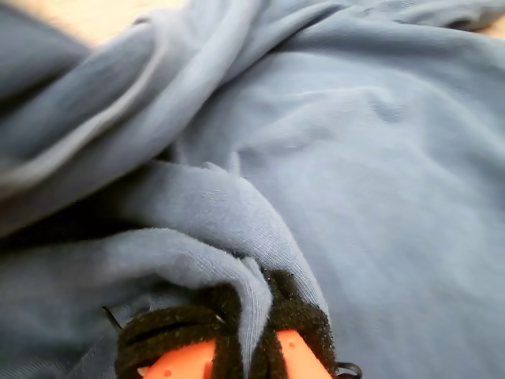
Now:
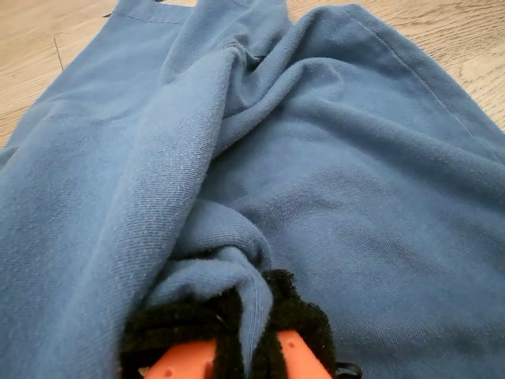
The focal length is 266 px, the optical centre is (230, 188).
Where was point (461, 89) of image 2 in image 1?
out of view
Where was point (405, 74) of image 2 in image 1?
out of view
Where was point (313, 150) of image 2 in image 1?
[442, 224]
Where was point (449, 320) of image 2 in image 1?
out of view
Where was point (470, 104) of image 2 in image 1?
out of view
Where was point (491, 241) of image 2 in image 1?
out of view
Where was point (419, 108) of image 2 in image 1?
out of view
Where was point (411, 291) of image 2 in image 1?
out of view
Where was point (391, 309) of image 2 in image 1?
out of view
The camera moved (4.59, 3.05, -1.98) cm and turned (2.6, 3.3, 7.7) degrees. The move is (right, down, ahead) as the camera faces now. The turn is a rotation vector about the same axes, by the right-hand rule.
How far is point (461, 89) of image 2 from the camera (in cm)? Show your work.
Match in image 1: out of view, so can't triangulate
Estimated depth ≈ 14.6 cm
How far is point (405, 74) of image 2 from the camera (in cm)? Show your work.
Match in image 1: out of view, so can't triangulate
Estimated depth ≈ 15.9 cm
